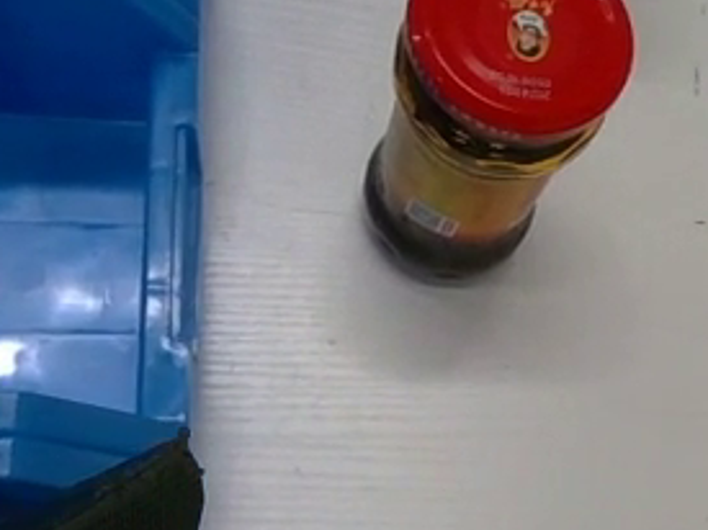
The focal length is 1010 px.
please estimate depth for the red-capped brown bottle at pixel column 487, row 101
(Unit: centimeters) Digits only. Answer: 27.7
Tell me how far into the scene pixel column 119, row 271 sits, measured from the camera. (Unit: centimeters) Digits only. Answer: 38.8
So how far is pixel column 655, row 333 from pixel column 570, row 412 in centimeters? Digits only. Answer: 5.2
